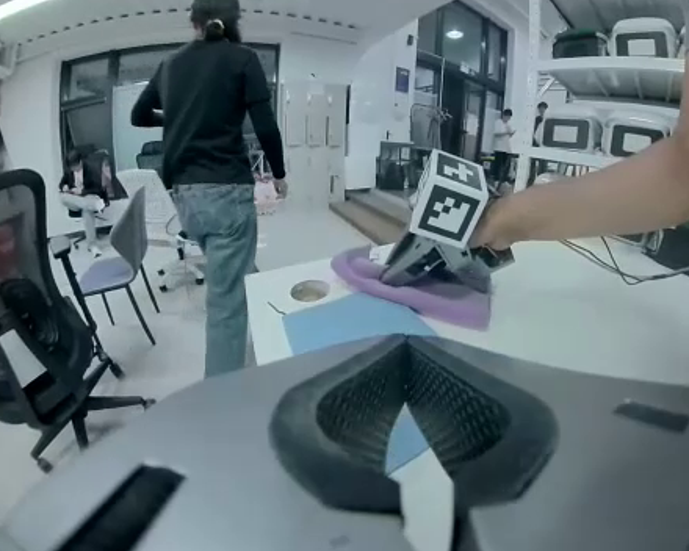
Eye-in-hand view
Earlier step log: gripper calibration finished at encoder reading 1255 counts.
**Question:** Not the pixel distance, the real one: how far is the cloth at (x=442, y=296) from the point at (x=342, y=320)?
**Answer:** approximately 0.14m

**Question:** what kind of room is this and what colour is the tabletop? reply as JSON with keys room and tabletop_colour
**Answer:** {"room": "office or lab", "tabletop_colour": "white"}

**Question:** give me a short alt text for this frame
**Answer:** Wrist view of tabletop fabric handling

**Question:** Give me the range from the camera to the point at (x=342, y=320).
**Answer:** approximately 0.30m

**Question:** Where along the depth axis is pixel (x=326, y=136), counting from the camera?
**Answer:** approximately 3.06m

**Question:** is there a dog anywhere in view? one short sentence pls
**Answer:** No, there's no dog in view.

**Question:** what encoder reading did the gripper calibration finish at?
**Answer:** 1255 counts

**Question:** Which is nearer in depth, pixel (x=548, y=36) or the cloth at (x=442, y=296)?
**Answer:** the cloth at (x=442, y=296)

